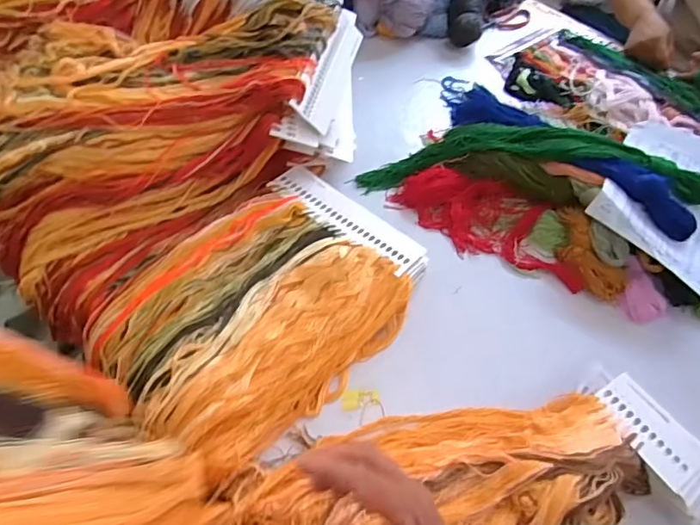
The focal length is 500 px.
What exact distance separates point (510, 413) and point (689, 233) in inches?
15.63

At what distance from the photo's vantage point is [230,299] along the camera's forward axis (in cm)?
68.5

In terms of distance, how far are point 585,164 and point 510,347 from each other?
31.1 cm

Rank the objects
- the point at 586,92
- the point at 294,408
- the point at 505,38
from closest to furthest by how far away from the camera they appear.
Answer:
the point at 294,408 < the point at 586,92 < the point at 505,38

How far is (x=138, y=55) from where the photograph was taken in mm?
825

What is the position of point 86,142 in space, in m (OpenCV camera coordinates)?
(-0.384, -0.175, 0.729)

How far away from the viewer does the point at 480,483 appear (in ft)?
1.874

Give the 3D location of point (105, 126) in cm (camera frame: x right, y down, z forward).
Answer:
(-36.0, -19.9, 73.6)

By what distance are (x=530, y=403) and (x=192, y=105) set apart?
2.165ft

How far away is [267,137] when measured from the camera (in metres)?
0.765

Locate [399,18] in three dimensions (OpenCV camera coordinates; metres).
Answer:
(0.109, -0.536, 1.099)

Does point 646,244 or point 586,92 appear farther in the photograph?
point 586,92

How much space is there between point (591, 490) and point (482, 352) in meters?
0.234

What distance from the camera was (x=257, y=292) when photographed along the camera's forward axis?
0.693m

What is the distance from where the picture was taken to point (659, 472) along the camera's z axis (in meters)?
0.585

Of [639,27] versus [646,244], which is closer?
[646,244]

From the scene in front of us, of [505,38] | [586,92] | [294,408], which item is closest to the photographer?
[294,408]

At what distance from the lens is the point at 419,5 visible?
106.3 cm

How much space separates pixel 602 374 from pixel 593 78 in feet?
2.148

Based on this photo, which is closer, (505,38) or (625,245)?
(625,245)

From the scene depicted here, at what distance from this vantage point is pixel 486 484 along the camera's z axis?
57.0 centimetres

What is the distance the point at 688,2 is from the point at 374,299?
1134 millimetres

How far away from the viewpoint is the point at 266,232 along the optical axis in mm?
763
